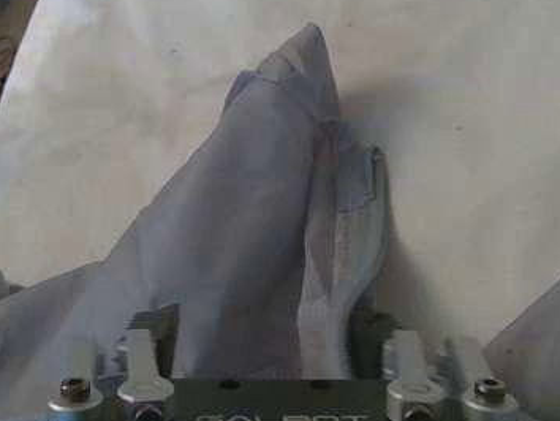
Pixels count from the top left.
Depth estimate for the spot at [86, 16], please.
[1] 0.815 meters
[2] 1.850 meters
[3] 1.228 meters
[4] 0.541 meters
[4] 0.541 meters
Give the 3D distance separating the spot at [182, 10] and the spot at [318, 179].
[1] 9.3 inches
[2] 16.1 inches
[1] 9.3 inches
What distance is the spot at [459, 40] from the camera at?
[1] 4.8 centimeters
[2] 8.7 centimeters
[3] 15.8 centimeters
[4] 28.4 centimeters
[4] 28.4 centimeters
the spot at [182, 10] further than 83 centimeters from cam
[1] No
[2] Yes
[1] No
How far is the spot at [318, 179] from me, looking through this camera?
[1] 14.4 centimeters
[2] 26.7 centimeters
[2] 26.7 centimeters
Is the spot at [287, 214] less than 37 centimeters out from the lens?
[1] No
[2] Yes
[2] Yes
